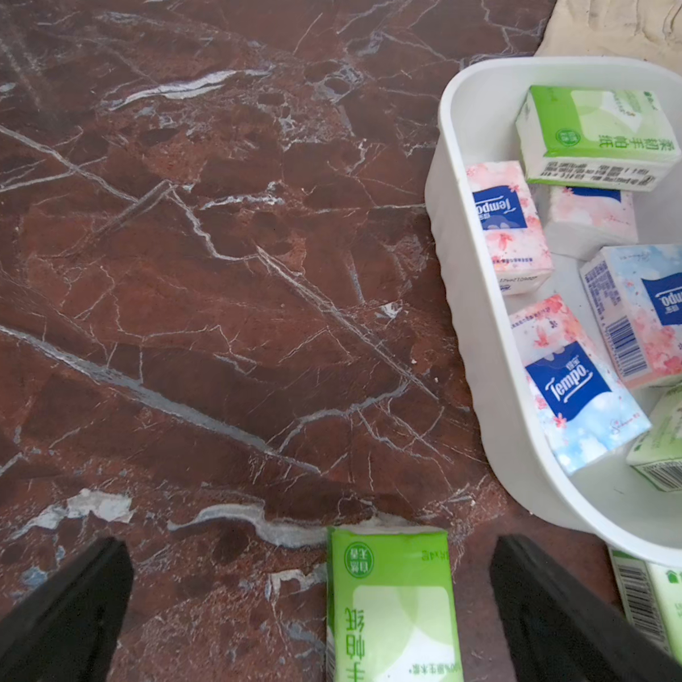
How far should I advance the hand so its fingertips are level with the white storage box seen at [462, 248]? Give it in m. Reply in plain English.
Along the gripper's pointing direction, the white storage box seen at [462, 248] lies ahead of the fingertips by 0.125 m.
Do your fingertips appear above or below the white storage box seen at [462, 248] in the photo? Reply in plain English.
The fingertips appear below the white storage box seen at [462, 248] in the photo.
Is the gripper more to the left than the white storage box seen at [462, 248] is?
yep
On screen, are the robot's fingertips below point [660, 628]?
Nope.
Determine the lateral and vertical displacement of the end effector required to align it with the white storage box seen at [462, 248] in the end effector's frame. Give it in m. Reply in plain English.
The alignment correction needed for the white storage box seen at [462, 248] in the tool frame is 0.076 m to the right and 0.040 m up.
